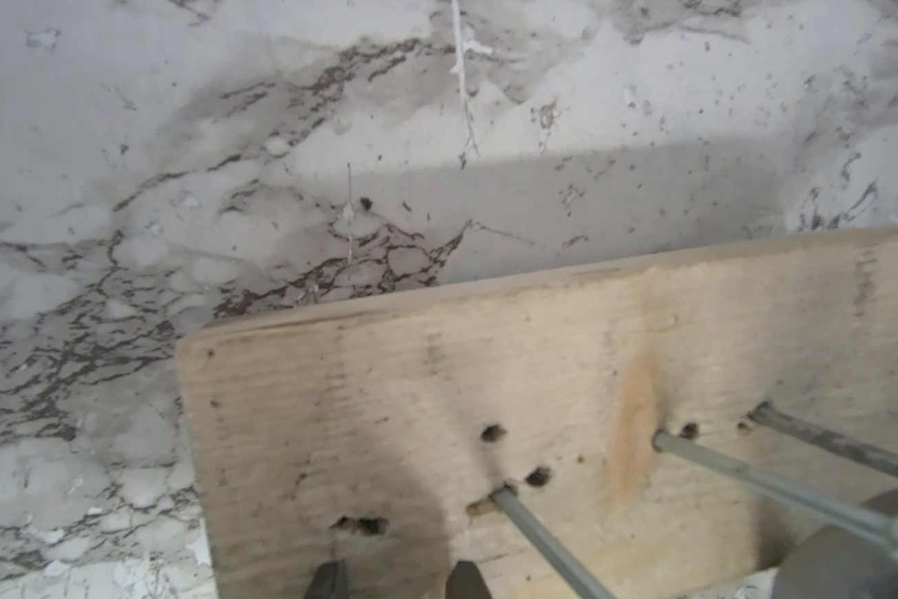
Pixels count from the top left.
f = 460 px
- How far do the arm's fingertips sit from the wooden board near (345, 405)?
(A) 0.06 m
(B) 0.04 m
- (B)
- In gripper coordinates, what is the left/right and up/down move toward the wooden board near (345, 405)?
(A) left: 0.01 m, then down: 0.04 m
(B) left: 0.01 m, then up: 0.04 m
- (B)
